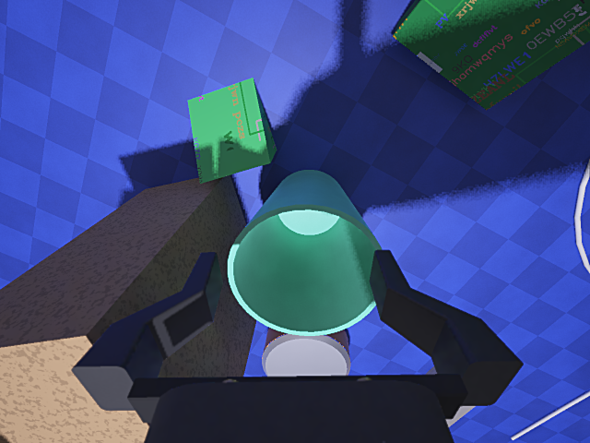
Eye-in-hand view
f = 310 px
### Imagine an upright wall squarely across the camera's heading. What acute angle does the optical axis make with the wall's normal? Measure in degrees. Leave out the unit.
64

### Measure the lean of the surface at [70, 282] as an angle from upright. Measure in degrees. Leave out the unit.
0

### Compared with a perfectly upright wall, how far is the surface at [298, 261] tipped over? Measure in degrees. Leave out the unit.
7

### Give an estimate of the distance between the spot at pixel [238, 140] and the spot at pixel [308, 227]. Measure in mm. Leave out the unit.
93

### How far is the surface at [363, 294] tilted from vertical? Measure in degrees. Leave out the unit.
7

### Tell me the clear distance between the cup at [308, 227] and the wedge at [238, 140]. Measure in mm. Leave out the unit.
17

